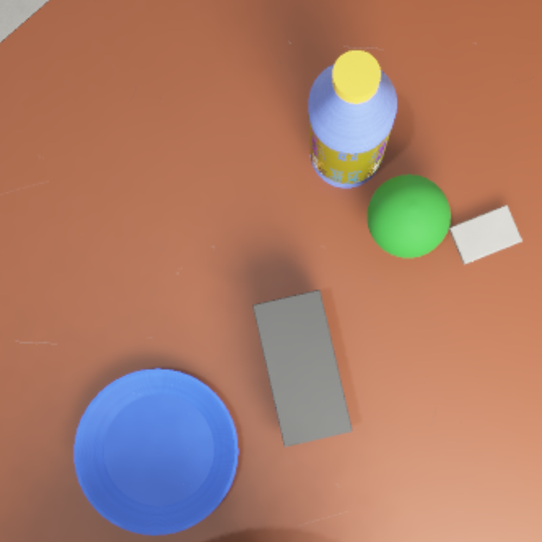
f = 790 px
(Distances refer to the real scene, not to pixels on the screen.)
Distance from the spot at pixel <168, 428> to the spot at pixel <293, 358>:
12.7 cm
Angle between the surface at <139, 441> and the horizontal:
0 deg
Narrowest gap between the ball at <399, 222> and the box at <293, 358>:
6.0 cm
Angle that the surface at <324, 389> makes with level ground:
0 deg
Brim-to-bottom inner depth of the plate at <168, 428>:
1.2 cm
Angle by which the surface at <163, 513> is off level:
33 deg
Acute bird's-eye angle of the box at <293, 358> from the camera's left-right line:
77 deg
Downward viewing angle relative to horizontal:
82 deg
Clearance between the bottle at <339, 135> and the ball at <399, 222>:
1.4 cm
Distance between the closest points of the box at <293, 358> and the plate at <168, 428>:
3.7 cm
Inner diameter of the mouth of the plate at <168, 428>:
12.7 cm
